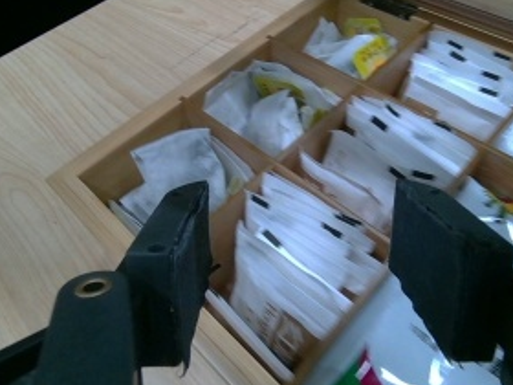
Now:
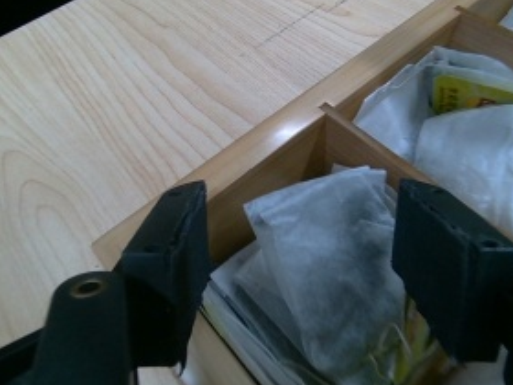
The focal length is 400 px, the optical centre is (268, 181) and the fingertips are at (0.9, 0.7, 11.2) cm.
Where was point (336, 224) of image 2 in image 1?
[182, 158]
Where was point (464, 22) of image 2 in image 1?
[274, 45]
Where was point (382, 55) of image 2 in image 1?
[220, 67]
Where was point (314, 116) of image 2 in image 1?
[175, 103]
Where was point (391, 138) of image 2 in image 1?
[233, 117]
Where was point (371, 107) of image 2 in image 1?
[214, 98]
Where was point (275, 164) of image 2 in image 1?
[153, 131]
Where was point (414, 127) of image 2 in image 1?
[248, 109]
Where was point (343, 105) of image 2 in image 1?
[193, 97]
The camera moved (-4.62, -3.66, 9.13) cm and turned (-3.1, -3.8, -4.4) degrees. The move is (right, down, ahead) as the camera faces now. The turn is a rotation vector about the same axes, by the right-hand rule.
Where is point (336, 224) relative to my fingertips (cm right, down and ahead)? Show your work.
In image 1: (182, 158)
Lens distortion: small
With the camera's turn undone = (182, 158) rotated by (3.1, 3.8, 4.4) degrees = (212, 131)
Parallax in x = 212 − 336 = -124 px
Pixels from centre = 212 − 268 = -56 px
Depth = (focal length × move right − pixels from centre × move ahead) / parallax = (400 × (-4.62) − (-56) × 9.13) / (-124) = (-1848 − (-511.28)) / (-124) = -1336.72 / (-124) = 10.8 cm
Right of the camera = (x − centre x) × depth / focal length = (336 − 268) × 10.8 / 400 = 1.8 cm
Down from the camera = (y − centre y) × depth / focal length = (224 − 181) × 10.8 / 400 = 1.2 cm
From the fingertips = (right, down, depth) − fingertips = (1.8, 1.2, 10.8) − (0.9, 0.7, 11.2) = (0.9, 0.5, -0.4) cm
Between the fingers? yes
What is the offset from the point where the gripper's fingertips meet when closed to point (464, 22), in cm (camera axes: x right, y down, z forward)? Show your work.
In image 1: (274, 45)
Lens distortion: small
With the camera's turn undone = (274, 45) rotated by (3.1, 3.8, 4.4) degrees = (313, 22)
Parallax in x = 313 − 464 = -151 px
Pixels from centre = 313 − 268 = 45 px
Depth = (focal length × move right − pixels from centre × move ahead) / parallax = (400 × (-4.62) − 45 × 9.13) / (-151) = (-1848 − 410.85) / (-151) = -2258.85 / (-151) = 15.0 cm
Right of the camera = (x − centre x) × depth / focal length = (464 − 268) × 15.0 / 400 = 7.3 cm
Down from the camera = (y − centre y) × depth / focal length = (22 − 181) × 15.0 / 400 = -6.0 cm
From the fingertips = (right, down, depth) − fingertips = (7.3, -6.0, 15.0) − (0.9, 0.7, 11.2) = (6.4, -6.7, 3.8) cm
Between the fingers? no
